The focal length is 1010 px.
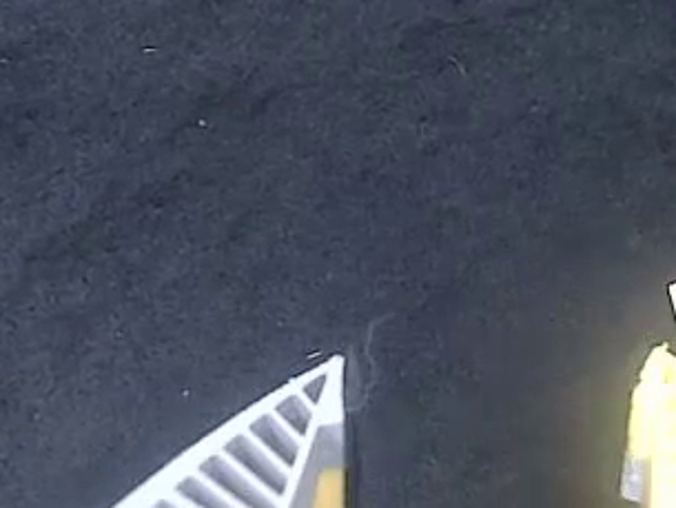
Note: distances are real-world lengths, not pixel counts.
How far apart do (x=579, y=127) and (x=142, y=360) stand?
0.101 metres

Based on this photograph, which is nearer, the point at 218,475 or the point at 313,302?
the point at 218,475

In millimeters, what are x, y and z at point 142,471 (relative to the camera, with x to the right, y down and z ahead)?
(-37, 42, 201)

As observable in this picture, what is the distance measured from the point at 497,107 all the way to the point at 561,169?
19mm

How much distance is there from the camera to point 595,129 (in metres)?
0.211

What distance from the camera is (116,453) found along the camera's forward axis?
20.1 centimetres

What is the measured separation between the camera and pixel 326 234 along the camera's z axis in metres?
0.207

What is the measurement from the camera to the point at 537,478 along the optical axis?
199 millimetres

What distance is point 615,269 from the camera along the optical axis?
0.206 m

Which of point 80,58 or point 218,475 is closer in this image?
point 218,475

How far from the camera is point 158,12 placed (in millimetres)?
214

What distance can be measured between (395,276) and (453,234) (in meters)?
0.015

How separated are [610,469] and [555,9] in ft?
0.322

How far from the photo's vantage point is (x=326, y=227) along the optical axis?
207 mm

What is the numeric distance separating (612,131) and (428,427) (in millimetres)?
74

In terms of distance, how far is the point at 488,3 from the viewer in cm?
21.5

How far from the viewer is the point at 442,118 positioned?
21.1 centimetres

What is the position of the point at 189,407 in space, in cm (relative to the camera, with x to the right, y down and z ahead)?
(-2.9, 3.0, 20.2)

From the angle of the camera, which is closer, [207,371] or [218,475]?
[218,475]

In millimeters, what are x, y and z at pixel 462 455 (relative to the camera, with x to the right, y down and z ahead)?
(25, 40, 200)

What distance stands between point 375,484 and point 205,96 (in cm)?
8.6
